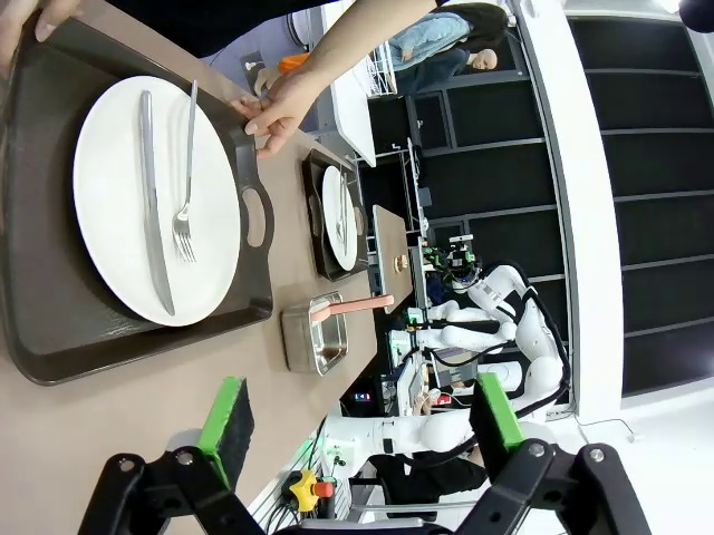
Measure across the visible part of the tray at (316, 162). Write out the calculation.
Real span ≈ 29.3 cm
Edges: (328, 157), (346, 276)
Span in the image = √((346 − 328)² + (276 − 157)²) = 120 px
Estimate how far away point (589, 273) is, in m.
3.897
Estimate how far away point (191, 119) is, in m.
0.409
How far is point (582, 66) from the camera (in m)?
3.817
